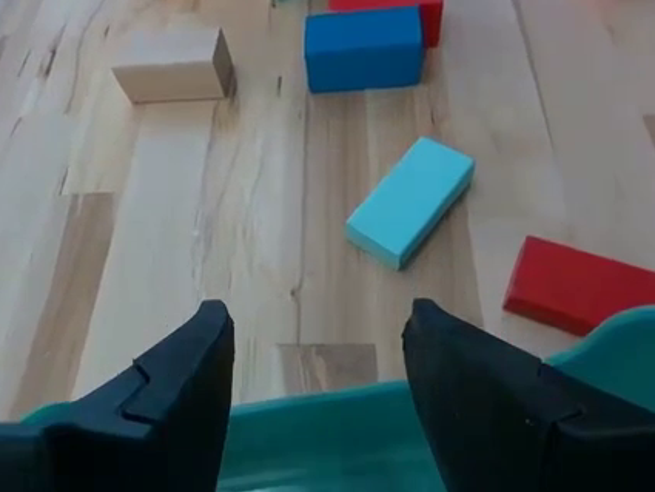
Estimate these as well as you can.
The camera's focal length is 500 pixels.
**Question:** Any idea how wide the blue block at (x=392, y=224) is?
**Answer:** 3.1 centimeters

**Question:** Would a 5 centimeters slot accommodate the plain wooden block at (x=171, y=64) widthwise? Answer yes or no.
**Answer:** yes

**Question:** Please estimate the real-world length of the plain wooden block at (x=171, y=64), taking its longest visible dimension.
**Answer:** 6.6 centimeters

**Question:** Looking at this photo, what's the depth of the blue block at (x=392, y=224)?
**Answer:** 21.5 centimeters

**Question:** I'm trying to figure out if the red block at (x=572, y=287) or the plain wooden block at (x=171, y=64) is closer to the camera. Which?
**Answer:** the red block

